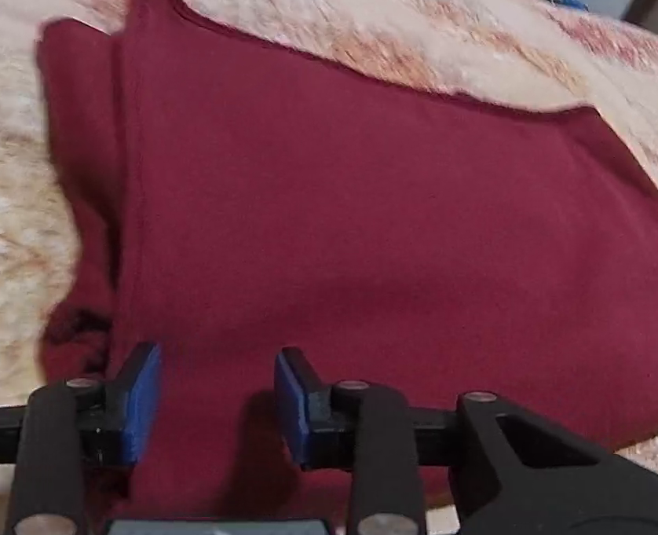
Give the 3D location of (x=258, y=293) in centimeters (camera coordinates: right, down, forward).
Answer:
(-2.2, 0.8, 18.3)

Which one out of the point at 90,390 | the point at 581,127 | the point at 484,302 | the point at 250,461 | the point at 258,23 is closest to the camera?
the point at 90,390

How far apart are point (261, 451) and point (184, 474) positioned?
2.2 centimetres

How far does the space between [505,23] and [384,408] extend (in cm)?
65.6

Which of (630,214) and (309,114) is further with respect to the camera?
(630,214)

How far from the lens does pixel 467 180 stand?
0.30 meters

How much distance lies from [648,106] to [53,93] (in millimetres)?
753

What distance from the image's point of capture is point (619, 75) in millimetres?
728

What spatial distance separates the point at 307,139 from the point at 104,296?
0.13 m

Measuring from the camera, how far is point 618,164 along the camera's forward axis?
416 millimetres

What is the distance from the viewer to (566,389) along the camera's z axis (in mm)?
233

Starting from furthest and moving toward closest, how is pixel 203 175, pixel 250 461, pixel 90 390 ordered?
pixel 203 175, pixel 250 461, pixel 90 390

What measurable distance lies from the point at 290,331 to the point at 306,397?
0.239 ft

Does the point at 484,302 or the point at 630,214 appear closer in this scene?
the point at 484,302

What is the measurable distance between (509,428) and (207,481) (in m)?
0.07

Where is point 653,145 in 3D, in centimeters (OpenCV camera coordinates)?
(39.3, -13.2, 60.9)

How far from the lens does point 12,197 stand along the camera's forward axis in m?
0.17

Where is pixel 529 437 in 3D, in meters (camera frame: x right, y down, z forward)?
(0.034, 0.028, 0.091)

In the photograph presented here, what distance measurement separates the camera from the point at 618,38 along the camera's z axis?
81.2cm

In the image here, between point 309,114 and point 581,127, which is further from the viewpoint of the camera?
point 581,127

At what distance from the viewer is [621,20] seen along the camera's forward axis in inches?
72.81

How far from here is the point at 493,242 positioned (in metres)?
0.27

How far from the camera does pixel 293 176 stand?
0.23m
